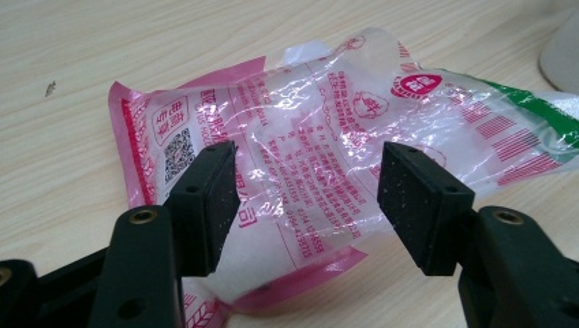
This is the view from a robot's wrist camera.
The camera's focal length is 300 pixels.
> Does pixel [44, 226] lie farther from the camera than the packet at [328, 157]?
yes
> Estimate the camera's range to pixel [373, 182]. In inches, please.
5.2 in
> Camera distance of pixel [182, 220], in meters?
0.072 m
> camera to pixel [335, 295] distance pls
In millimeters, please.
140 mm
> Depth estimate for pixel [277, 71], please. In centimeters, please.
15.7 cm
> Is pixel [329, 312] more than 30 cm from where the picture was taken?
no
